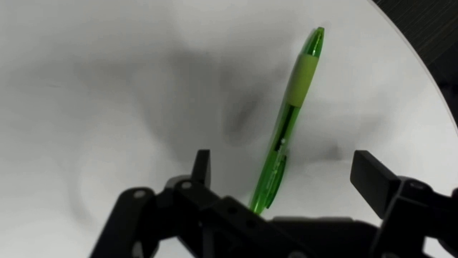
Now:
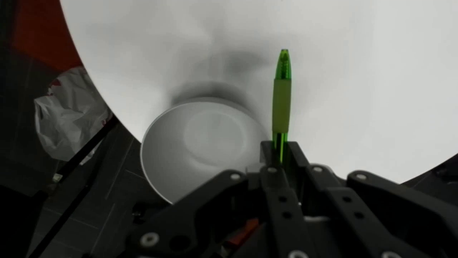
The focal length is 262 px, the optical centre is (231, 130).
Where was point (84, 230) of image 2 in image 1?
out of view
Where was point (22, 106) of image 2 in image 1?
out of view
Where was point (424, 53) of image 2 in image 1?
out of view
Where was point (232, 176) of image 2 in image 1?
on the gripper
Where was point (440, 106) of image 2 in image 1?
out of view
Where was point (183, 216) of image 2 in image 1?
on the gripper
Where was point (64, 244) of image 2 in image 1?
out of view
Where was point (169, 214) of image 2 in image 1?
on the gripper
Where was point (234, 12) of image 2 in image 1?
out of view
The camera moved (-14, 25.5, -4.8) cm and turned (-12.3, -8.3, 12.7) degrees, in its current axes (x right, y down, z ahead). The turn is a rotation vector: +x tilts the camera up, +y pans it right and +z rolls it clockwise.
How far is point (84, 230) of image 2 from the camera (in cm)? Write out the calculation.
In image 1: out of view, so can't triangulate
Depth by eye: about 158.4 cm
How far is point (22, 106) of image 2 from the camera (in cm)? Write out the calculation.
In image 1: out of view, so can't triangulate
Depth by eye: about 121.8 cm
